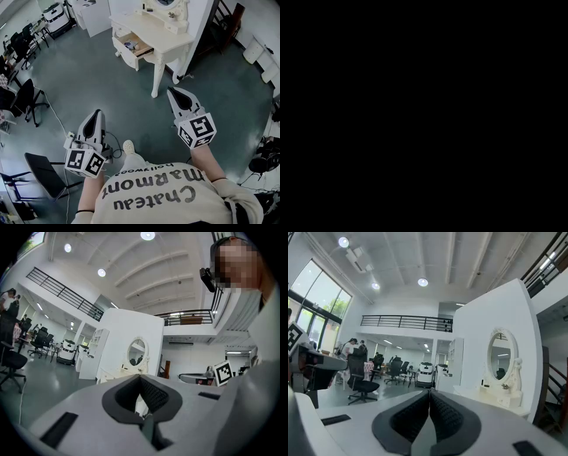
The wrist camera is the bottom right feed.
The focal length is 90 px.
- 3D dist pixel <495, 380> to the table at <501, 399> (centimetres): 32
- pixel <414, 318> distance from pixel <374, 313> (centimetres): 295
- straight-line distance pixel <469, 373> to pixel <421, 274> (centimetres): 584
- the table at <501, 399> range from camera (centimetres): 57
